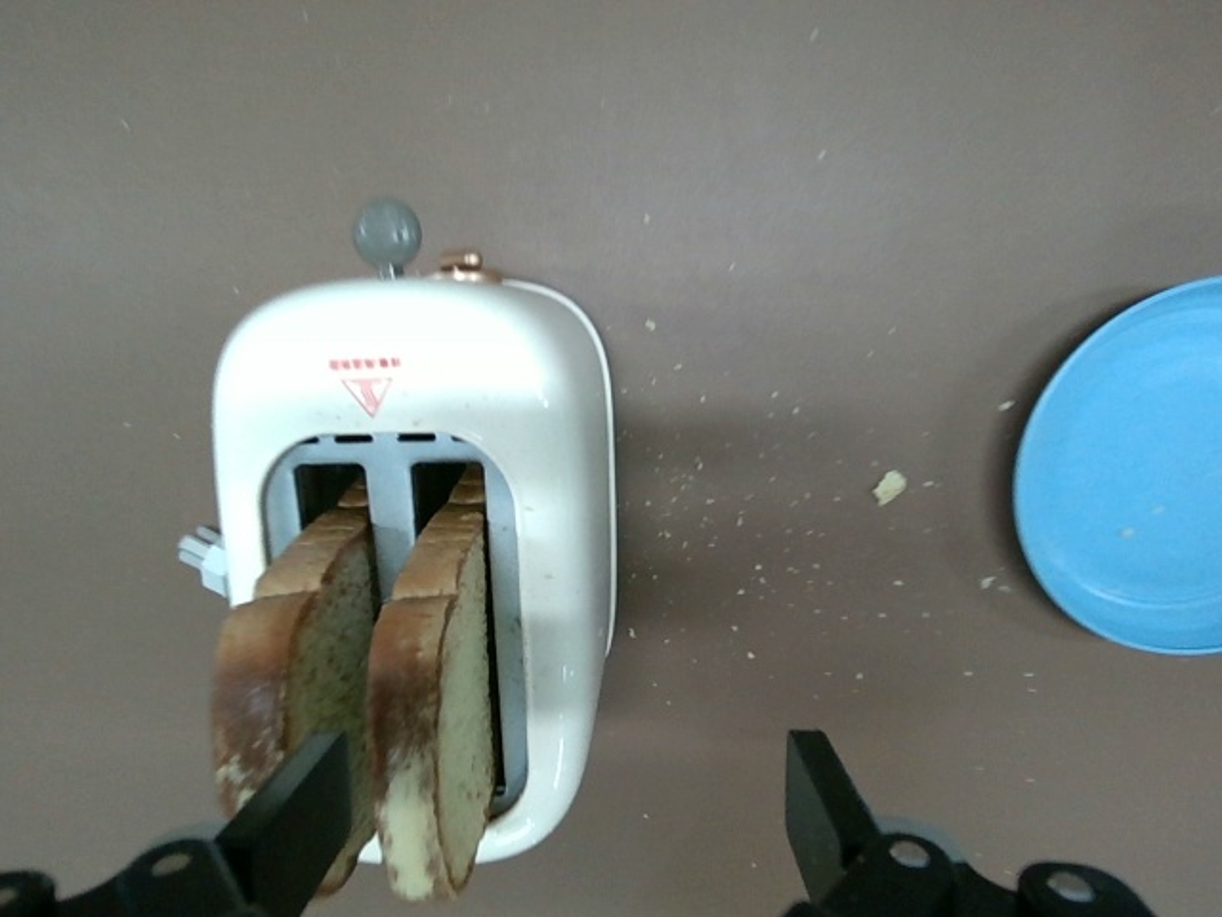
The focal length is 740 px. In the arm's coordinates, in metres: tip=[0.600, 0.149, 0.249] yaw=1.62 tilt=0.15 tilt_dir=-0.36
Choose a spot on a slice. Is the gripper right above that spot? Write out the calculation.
Slice: at (291, 677)
Going straight down, the gripper lands at: (624, 476)
Error right in the picture ≈ -0.079 m
Error up in the picture ≈ 0.000 m
Picture right, in the arm's axes = (cos(yaw), sin(yaw)) = (cos(1.62), sin(1.62)) = (-0.049, 0.999)
Picture up, in the arm's axes = (-sin(yaw), cos(yaw)) = (-0.999, -0.049)
Move = error right × picture right + error up × picture up = -0.079 × (-0.049, 0.999) + 0.000 × (-0.999, -0.049) = (0.004, -0.079) m
Goal = tip + move = (0.600, 0.149) + (0.004, -0.079) = (0.604, 0.070) m
Distance to move = √(0.004² + (-0.079)²) = 0.079 m
Lined up (within 0.02 m)? 0.079 ≥ 0.02, so no
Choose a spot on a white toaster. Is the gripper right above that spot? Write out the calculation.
White toaster: at (401, 381)
Going straight down, the gripper lands at: (624, 476)
Error right in the picture ≈ -0.064 m
Error up in the picture ≈ 0.072 m
Picture right, in the arm's axes = (cos(yaw), sin(yaw)) = (cos(1.62), sin(1.62)) = (-0.049, 0.999)
Picture up, in the arm's axes = (-sin(yaw), cos(yaw)) = (-0.999, -0.049)
Move = error right × picture right + error up × picture up = -0.064 × (-0.049, 0.999) + 0.072 × (-0.999, -0.049) = (-0.069, -0.067) m
Goal = tip + move = (0.600, 0.149) + (-0.069, -0.067) = (0.531, 0.082) m
Distance to move = √((-0.069)² + (-0.067)²) = 0.096 m
Lined up (within 0.02 m)? 0.096 ≥ 0.02, so no
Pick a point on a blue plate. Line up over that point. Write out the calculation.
Blue plate: at (1117, 476)
Going straight down, the gripper lands at: (624, 476)
Error right in the picture ≈ 0.264 m
Error up in the picture ≈ -0.002 m
Picture right, in the arm's axes = (cos(yaw), sin(yaw)) = (cos(1.62), sin(1.62)) = (-0.049, 0.999)
Picture up, in the arm's axes = (-sin(yaw), cos(yaw)) = (-0.999, -0.049)
Move = error right × picture right + error up × picture up = 0.264 × (-0.049, 0.999) + (-0.002) × (-0.999, -0.049) = (-0.011, 0.264) m
Goal = tip + move = (0.600, 0.149) + (-0.011, 0.264) = (0.589, 0.413) m
Distance to move = √((-0.011)² + 0.264²) = 0.264 m
Lined up to begin with (within 0.02 m)? 0.264 ≥ 0.02, so no
